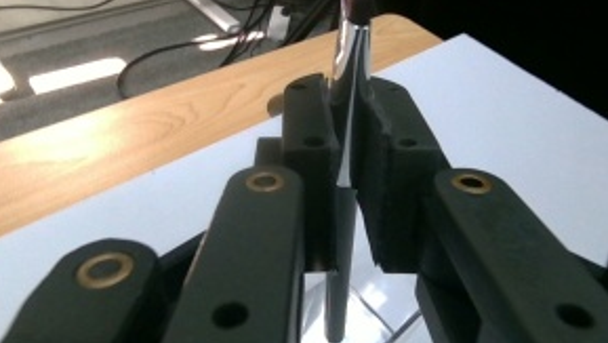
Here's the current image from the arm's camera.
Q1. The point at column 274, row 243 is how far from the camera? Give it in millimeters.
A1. The distance from the camera to the point at column 274, row 243 is 66 mm.

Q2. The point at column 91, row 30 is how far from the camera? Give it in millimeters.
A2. The distance from the camera to the point at column 91, row 30 is 1561 mm.

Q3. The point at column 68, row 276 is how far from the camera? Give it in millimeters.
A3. The distance from the camera to the point at column 68, row 276 is 62 mm.

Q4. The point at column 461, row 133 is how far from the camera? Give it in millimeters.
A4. The distance from the camera to the point at column 461, row 133 is 395 mm.

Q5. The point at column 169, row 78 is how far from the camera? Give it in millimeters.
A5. The distance from the camera to the point at column 169, row 78 is 1447 mm.

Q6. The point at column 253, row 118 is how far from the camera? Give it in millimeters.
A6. The distance from the camera to the point at column 253, row 118 is 398 mm.

